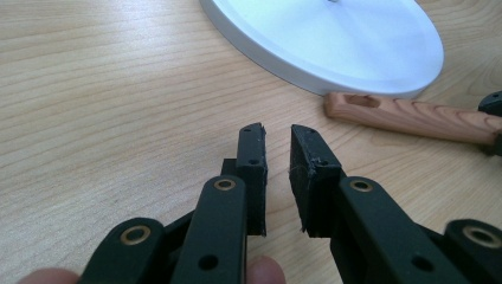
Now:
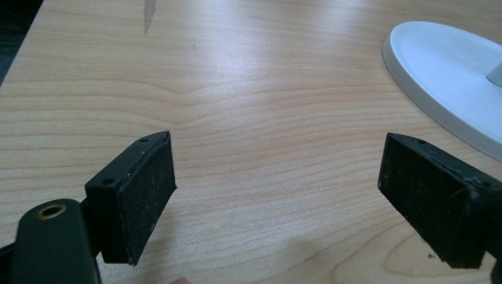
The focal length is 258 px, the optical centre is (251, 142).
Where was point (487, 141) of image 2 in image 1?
[293, 70]
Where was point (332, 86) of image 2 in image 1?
[92, 25]
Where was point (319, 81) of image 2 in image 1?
[70, 18]
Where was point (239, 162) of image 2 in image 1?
out of view
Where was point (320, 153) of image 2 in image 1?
[28, 132]
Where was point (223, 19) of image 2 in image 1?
out of view
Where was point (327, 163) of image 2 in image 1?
[35, 146]
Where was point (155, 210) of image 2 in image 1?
on the gripper
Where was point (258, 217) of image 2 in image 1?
out of view
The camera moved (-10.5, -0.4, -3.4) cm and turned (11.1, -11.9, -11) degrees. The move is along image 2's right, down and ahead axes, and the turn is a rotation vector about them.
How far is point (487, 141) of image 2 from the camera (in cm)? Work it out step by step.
In image 1: (293, 70)
Lens distortion: small
Corrected for the turn = (293, 70) rotated by (-11.1, 11.9, 11) degrees = (357, 134)
Disparity in x = 357 − 487 = -130 px
Pixels from centre = 357 − 251 = 106 px
Depth = (focal length × move right − pixels from centre × move ahead) ÷ disparity = (258 × (-10.5) − 106 × (-3.4)) ÷ (-130) = (-2709 − (-360.4)) ÷ (-130) = -2348.6 ÷ (-130) = 18.1 cm
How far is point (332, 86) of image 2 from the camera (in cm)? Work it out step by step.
In image 1: (92, 25)
Lens distortion: small
Corrected for the turn = (92, 25) rotated by (-11.1, 11.9, 11) degrees = (182, 69)
Disparity in x = 182 − 332 = -150 px
Pixels from centre = 182 − 251 = -69 px
Depth = (focal length × move right − pixels from centre × move ahead) ÷ disparity = (258 × (-10.5) − (-69) × (-3.4)) ÷ (-150) = (-2709 − 234.6) ÷ (-150) = -2943.6 ÷ (-150) = 19.6 cm
